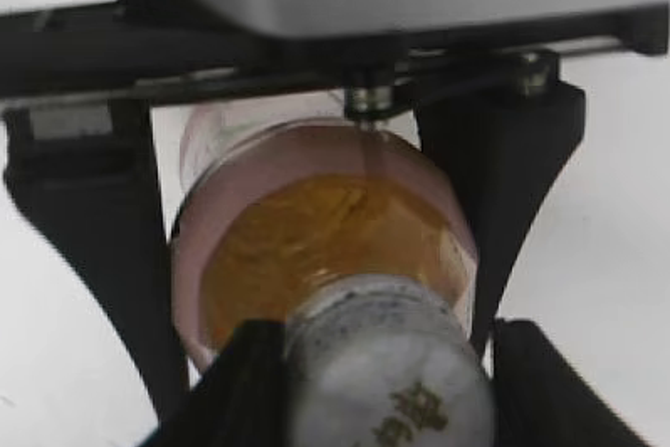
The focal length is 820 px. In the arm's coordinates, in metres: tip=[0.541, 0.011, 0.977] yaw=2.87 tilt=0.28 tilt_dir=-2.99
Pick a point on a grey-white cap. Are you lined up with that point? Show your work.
Grey-white cap: pixel (387, 422)
Where the gripper would land: (390, 387)
Offset right in the picture ≈ -0.006 m
Offset up in the picture ≈ 0.006 m (measured in the arm's xy plane; from this camera angle, the point appears below the landing spot)
Picture right, in the arm's axes = (cos(yaw), sin(yaw)) = (cos(2.87), sin(2.87)) = (-0.963, 0.268)
Picture up, in the arm's axes = (-sin(yaw), cos(yaw)) = (-0.268, -0.963)
Move = offset right × picture right + offset up × picture up = -0.006 × (-0.963, 0.268) + 0.006 × (-0.268, -0.963) = (0.004, -0.007) m
Target = tip + move = (0.541, 0.011) + (0.004, -0.007) = (0.545, 0.004) m
Distance to move = √(0.004² + (-0.007)²) = 0.008 m
Lined up (within 0.02 m)? 0.008 < 0.02, so yes
